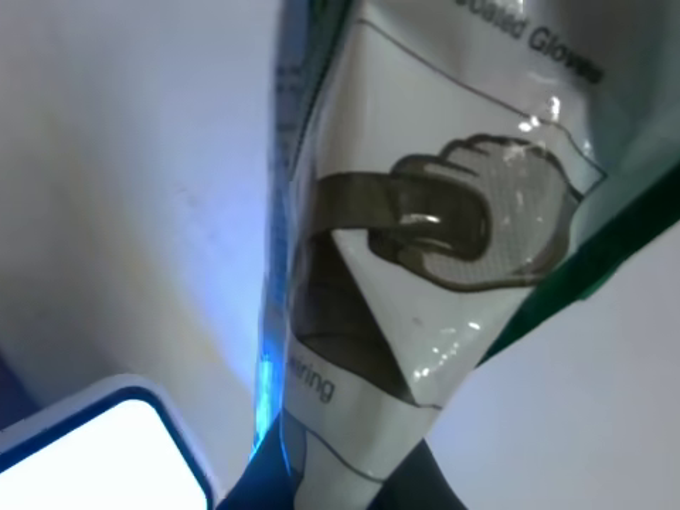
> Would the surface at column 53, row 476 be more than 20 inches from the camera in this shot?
nope
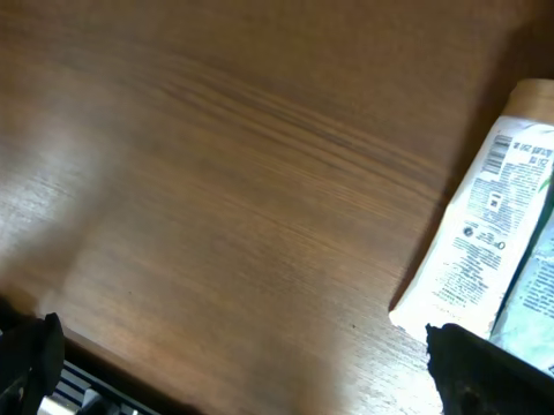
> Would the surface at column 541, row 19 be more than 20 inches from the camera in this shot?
nope
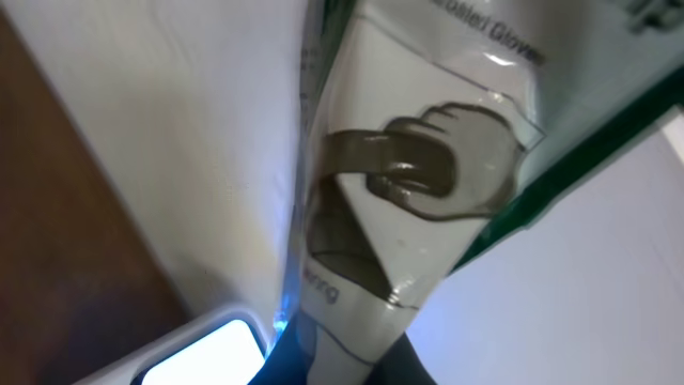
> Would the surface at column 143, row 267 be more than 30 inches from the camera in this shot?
nope
